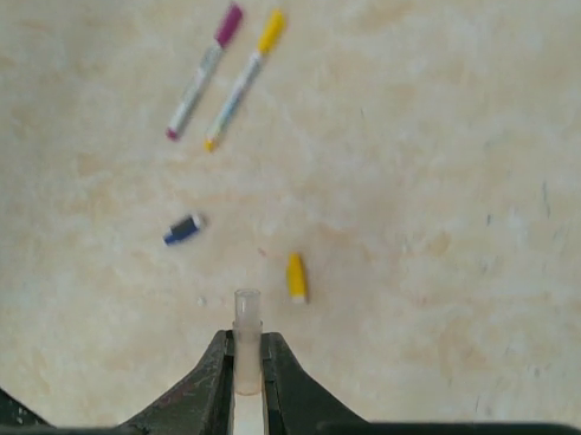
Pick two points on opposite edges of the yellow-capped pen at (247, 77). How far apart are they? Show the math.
Physical size ≈ 13.9 cm
Endpoints: (208, 149), (282, 13)
Size in pixels = √((282 - 208)² + (149 - 13)²) = 155 px
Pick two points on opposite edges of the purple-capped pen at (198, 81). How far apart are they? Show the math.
Physical size ≈ 13.8 cm
Endpoints: (170, 137), (238, 7)
Size in pixels = √((238 - 170)² + (137 - 7)²) = 147 px
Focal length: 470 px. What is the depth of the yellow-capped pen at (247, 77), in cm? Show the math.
Depth = focal length × physical size / size in pixels = 470 × 13.9 / 155 = 42.1 cm
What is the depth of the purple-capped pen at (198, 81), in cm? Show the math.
Depth = focal length × physical size / size in pixels = 470 × 13.8 / 147 = 44.1 cm
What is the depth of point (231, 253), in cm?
39.9
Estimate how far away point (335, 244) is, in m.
0.369
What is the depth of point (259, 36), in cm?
42.9
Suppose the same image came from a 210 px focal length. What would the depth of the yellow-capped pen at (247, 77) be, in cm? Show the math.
Depth = focal length × physical size / size in pixels = 210 × 13.9 / 155 = 18.8 cm
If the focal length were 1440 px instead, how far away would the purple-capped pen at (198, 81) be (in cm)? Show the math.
Depth = focal length × physical size / size in pixels = 1440 × 13.8 / 147 = 135.2 cm
